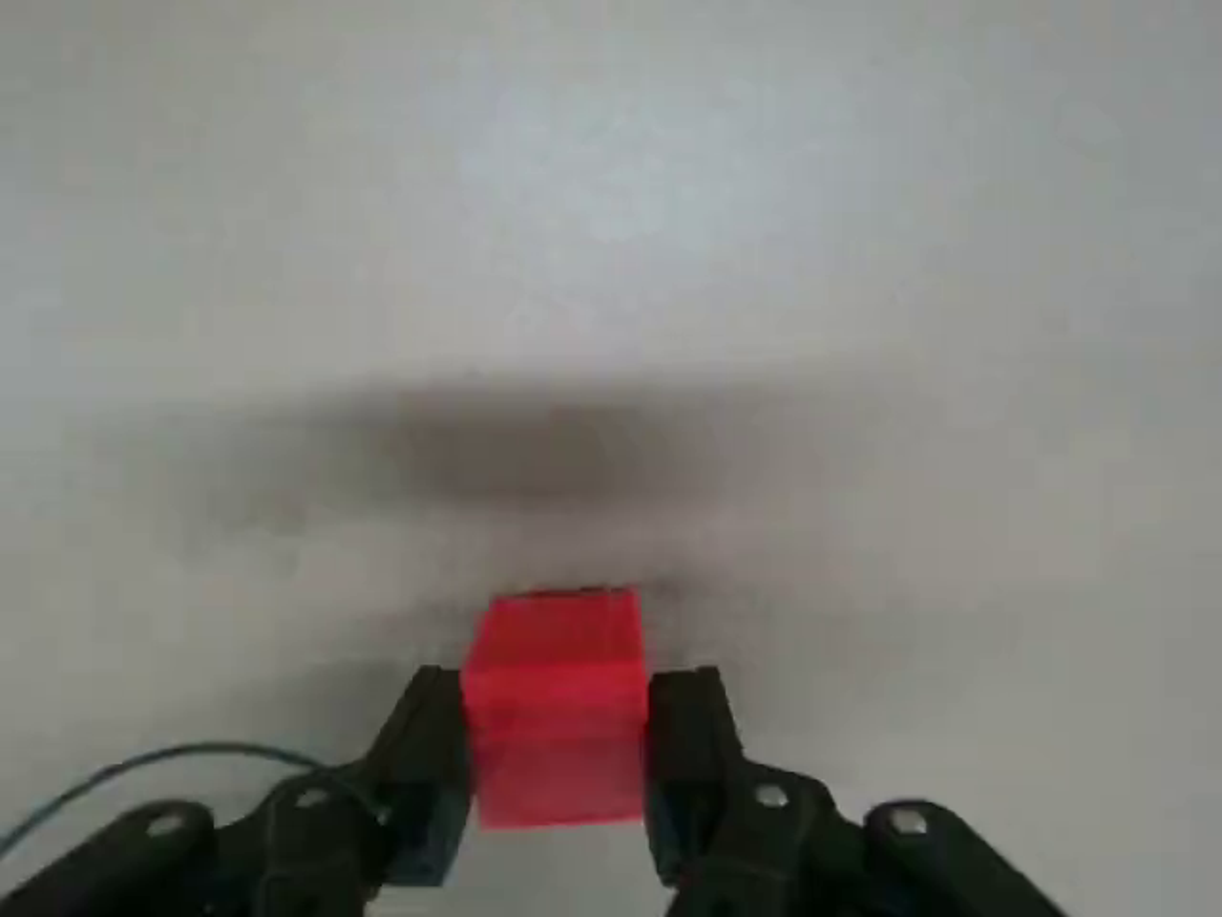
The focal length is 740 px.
the red block at pixel <554, 673> width (real): 1.2 inches
